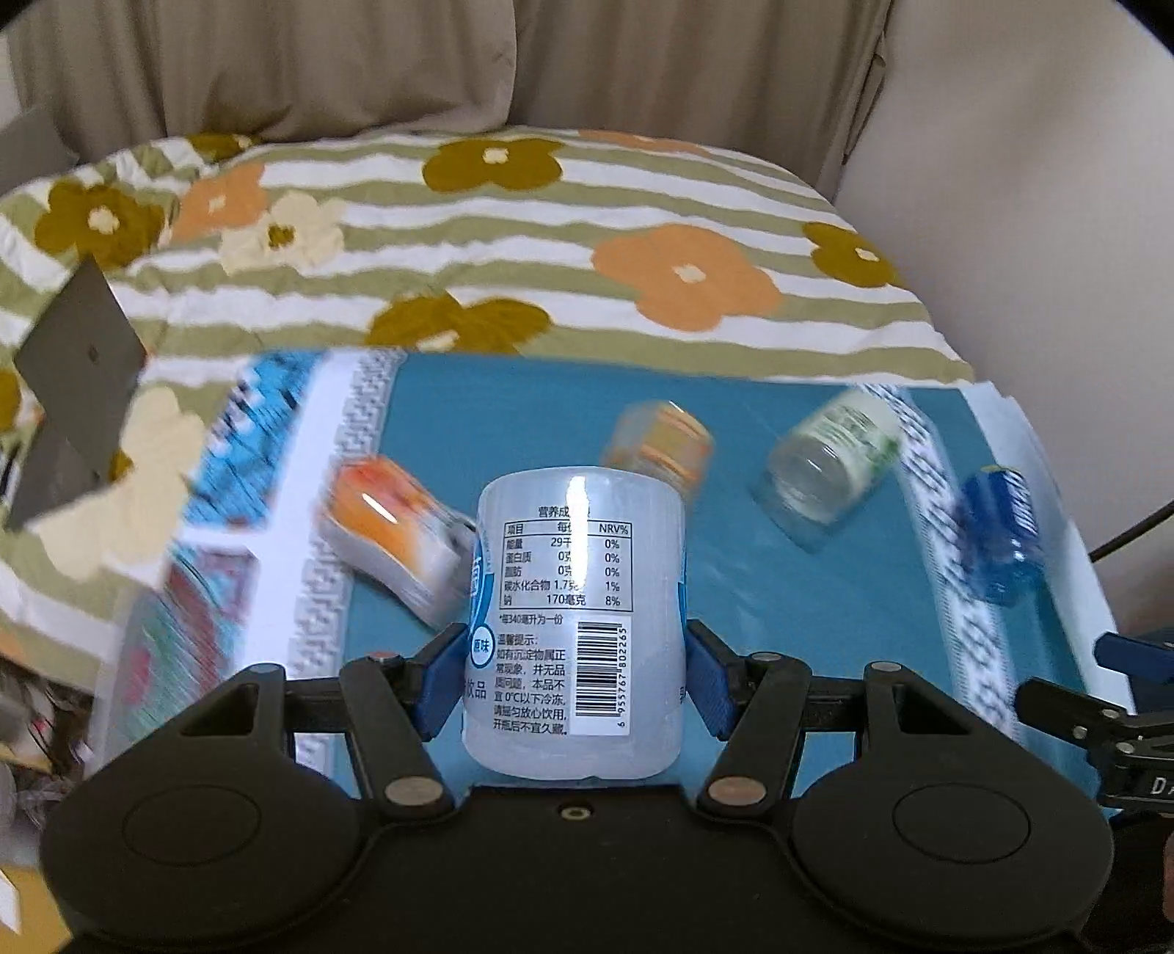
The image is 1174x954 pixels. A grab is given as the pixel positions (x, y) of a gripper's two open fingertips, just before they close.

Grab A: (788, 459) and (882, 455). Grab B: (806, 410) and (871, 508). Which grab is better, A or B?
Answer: B

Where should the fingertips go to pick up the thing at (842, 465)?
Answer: [[798, 415], [880, 499]]

